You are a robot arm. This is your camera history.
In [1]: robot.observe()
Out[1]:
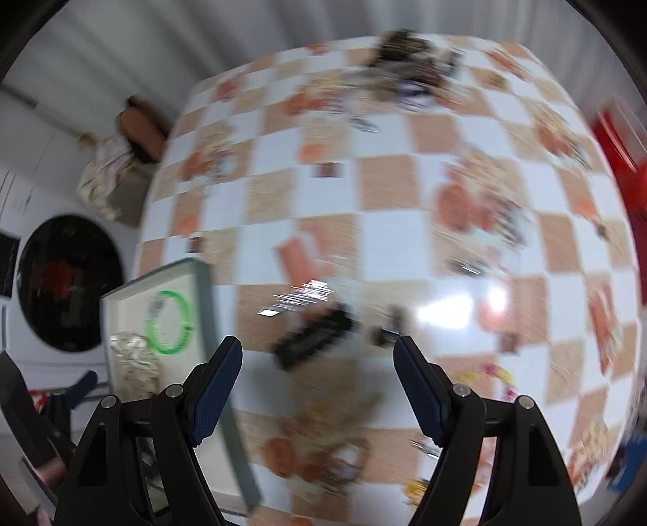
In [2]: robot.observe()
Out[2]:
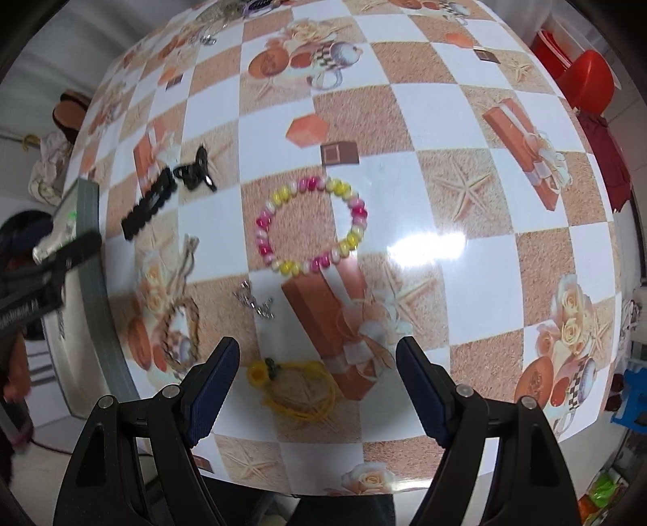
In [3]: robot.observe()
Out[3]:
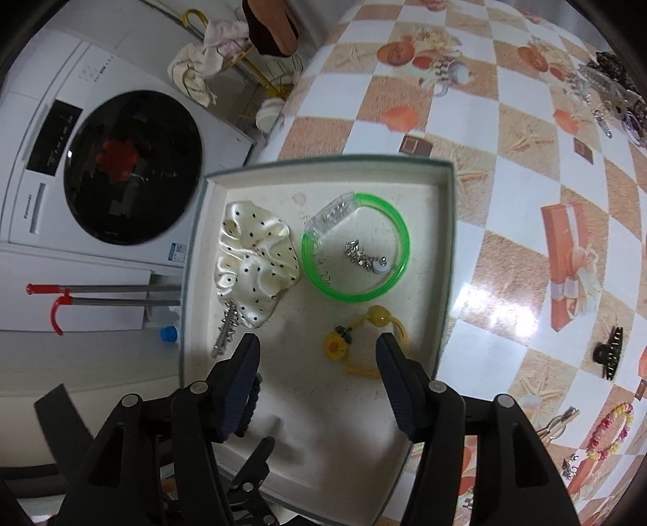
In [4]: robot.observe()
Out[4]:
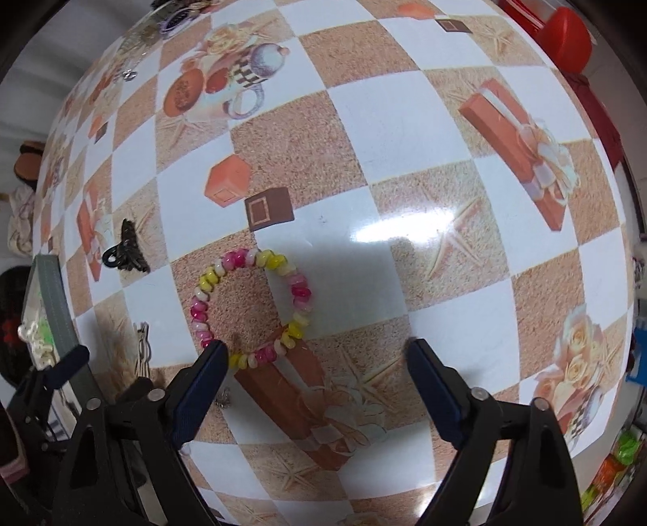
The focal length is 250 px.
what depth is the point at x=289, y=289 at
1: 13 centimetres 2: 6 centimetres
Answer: 1
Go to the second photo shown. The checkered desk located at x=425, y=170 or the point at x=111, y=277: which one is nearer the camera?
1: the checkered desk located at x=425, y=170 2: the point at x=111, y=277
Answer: 1
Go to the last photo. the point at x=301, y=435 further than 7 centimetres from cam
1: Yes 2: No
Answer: 1
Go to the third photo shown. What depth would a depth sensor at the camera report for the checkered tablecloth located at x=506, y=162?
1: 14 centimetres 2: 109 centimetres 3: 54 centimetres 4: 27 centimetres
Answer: 1
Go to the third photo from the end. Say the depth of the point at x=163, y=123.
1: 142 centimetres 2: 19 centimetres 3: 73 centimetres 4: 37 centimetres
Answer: 2
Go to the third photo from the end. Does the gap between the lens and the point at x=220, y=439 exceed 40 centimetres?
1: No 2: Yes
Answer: 1
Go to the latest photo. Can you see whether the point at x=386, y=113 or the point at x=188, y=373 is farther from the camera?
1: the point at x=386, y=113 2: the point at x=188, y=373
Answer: 1
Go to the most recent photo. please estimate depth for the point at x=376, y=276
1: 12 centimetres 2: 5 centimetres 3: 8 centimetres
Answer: 1
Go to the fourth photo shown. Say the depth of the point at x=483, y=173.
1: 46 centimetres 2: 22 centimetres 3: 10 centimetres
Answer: 3
